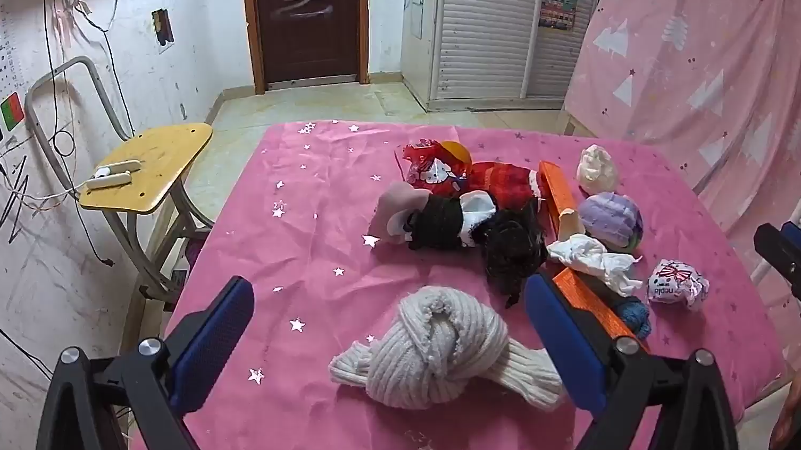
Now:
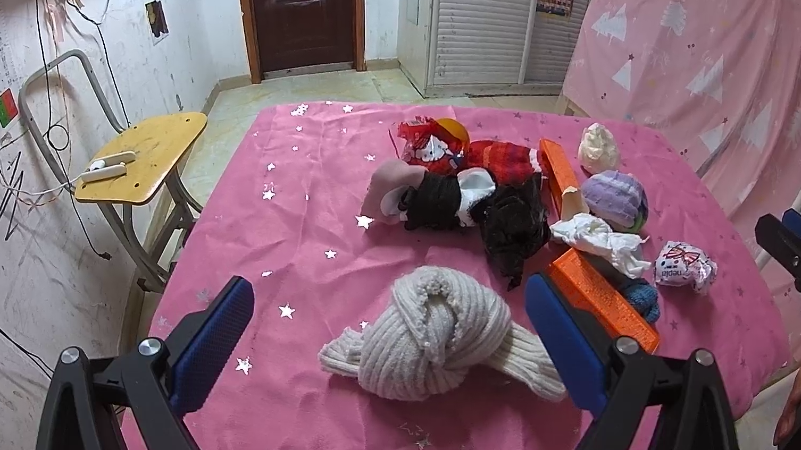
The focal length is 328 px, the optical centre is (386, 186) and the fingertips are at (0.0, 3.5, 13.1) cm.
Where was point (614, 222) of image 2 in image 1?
[609, 242]
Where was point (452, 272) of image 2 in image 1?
[455, 292]
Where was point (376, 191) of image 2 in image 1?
[383, 213]
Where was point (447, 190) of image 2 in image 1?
[450, 213]
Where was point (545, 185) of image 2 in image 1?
[543, 207]
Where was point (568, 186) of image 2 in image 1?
[566, 208]
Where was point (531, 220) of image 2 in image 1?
[529, 243]
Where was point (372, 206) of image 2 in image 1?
[379, 227]
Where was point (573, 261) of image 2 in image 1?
[568, 280]
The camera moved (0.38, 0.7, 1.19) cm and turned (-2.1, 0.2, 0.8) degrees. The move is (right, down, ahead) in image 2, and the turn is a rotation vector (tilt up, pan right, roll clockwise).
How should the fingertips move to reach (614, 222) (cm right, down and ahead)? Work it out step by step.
In image 1: (609, 242)
Lens distortion: too large to triangulate
Estimated depth ≈ 21.8 cm
Right of the camera ≈ 18.5 cm
Down from the camera ≈ 2.9 cm
From the fingertips = (right, down, depth) - fingertips = (18.5, 2.9, 21.8) - (0.0, 3.5, 13.1) = (18.5, -0.6, 8.7) cm
Would the fingertips close on that exact spot? no
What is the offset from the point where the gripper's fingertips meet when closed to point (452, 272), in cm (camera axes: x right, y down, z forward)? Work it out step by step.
In image 1: (455, 292)
Lens distortion: small
Corrected for the turn = (455, 292) rotated by (2.1, -0.2, -0.8) degrees = (454, 278)
Disparity in y = 278 - 272 = 6 px, too small to triangulate
Estimated depth ≈ 14.0 cm
Right of the camera ≈ 2.9 cm
Down from the camera ≈ 3.8 cm
From the fingertips = (right, down, depth) - fingertips = (2.9, 3.8, 14.0) - (0.0, 3.5, 13.1) = (2.9, 0.3, 0.9) cm
Would the fingertips close on that exact spot? maybe
